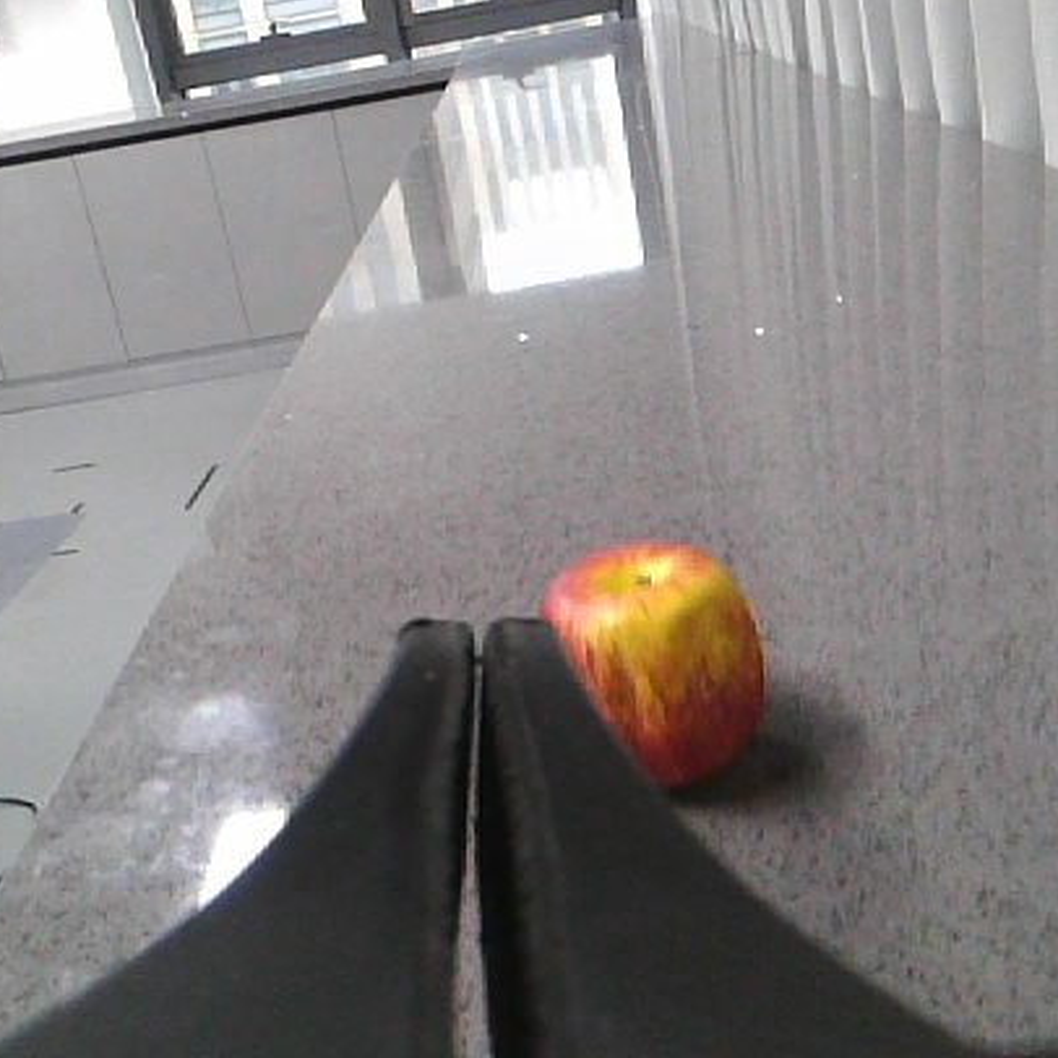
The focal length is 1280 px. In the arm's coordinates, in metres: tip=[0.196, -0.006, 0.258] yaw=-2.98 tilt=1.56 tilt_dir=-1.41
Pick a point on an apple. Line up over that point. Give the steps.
Apple: at (657, 657)
Going straight down, the gripper lands: below the image
Offset right in the image ≈ 0.030 m
Offset up in the image ≈ 0.230 m
Image right, in the arm's axes = (cos(yaw), sin(yaw)) = (cos(-2.98), sin(-2.98)) = (-0.987, -0.161)
Image up, in the arm's axes = (-sin(yaw), cos(yaw)) = (0.161, -0.987)
Move = offset right × image right + offset up × image up = 0.030 × (-0.987, -0.161) + 0.230 × (0.161, -0.987) = (0.007, -0.232) m
Goal = tip + move = (0.196, -0.006) + (0.007, -0.232) = (0.203, -0.238) m
Length of the move = √(0.007² + (-0.232)²) = 0.232 m
Lined up to begin with (within 0.02 m)? 0.232 ≥ 0.02, so no
